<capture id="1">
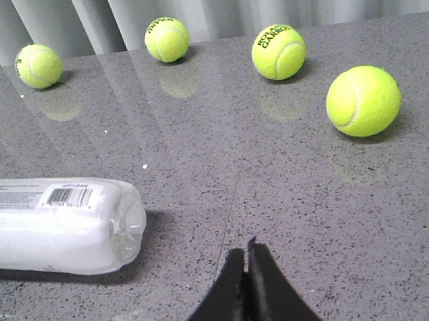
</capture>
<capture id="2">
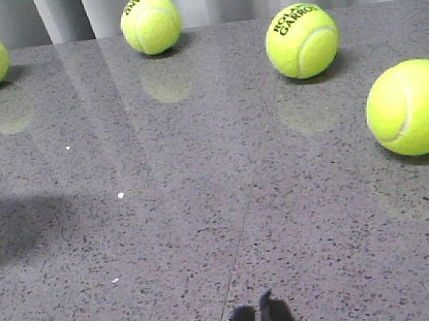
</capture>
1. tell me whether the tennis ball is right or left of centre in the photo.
right
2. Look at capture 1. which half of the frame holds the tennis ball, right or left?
right
